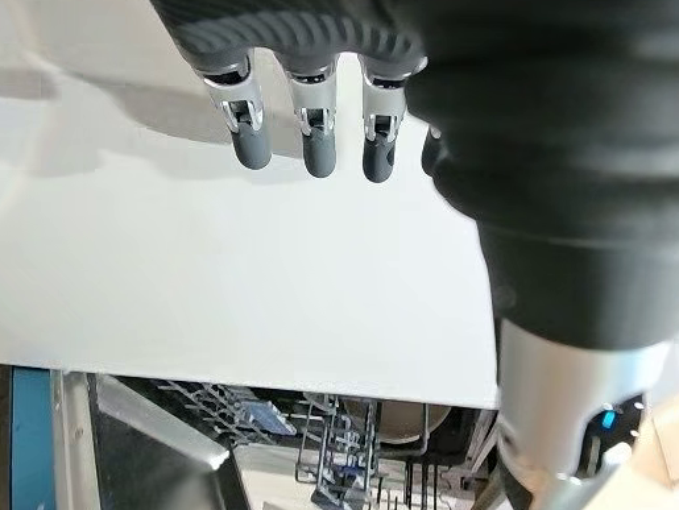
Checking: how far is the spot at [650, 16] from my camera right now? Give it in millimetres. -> 39 millimetres
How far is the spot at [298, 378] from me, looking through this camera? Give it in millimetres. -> 369 millimetres
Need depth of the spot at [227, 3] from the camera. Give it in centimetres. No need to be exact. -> 7 centimetres
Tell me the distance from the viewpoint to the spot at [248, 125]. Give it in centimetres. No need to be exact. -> 15 centimetres
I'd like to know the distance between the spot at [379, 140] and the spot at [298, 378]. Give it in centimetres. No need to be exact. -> 26 centimetres
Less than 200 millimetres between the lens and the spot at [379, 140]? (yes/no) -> yes
